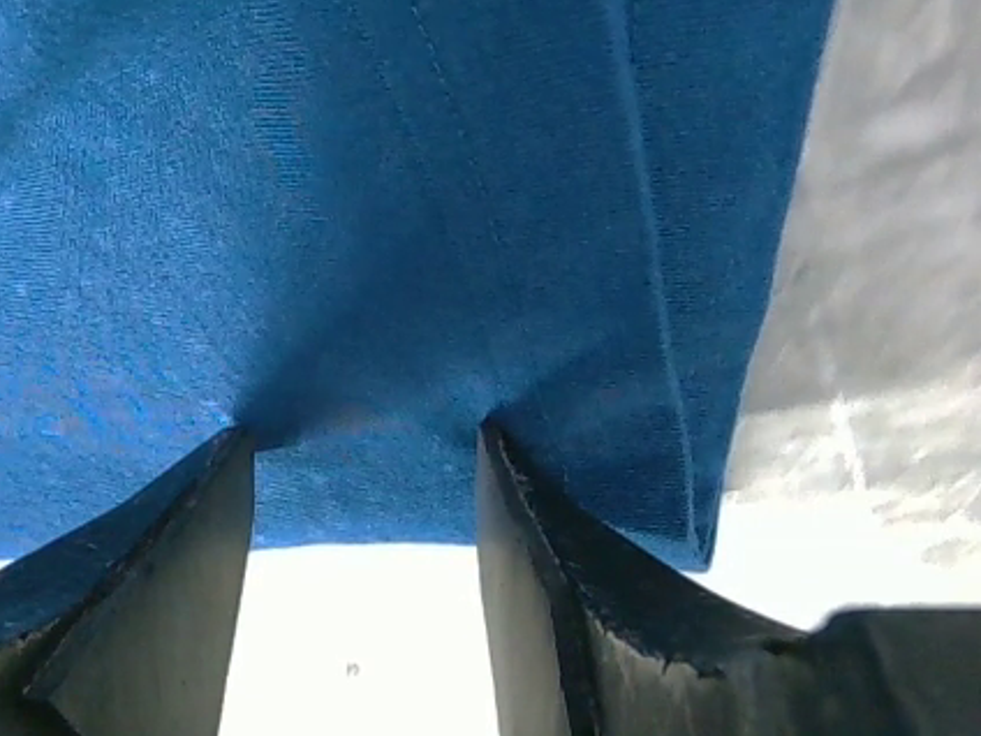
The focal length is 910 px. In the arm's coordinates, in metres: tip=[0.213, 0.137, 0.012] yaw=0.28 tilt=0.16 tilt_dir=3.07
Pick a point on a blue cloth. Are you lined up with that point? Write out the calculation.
Blue cloth: at (89, 128)
Going straight down, the gripper lands at: (362, 443)
Offset right in the picture ≈ -0.034 m
Offset up in the picture ≈ 0.056 m
Picture right, in the arm's axes = (cos(yaw), sin(yaw)) = (cos(0.28), sin(0.28)) = (0.961, 0.276)
Picture up, in the arm's axes = (-sin(yaw), cos(yaw)) = (-0.276, 0.961)
Move = offset right · picture right + offset up · picture up = -0.034 · (0.961, 0.276) + 0.056 · (-0.276, 0.961) = (-0.048, 0.044) m
Goal = tip + move = (0.213, 0.137) + (-0.048, 0.044) = (0.165, 0.181) m
Length of the move = √((-0.048)² + 0.044²) = 0.065 m
Lined up (within 0.02 m)? 0.065 ≥ 0.02, so no
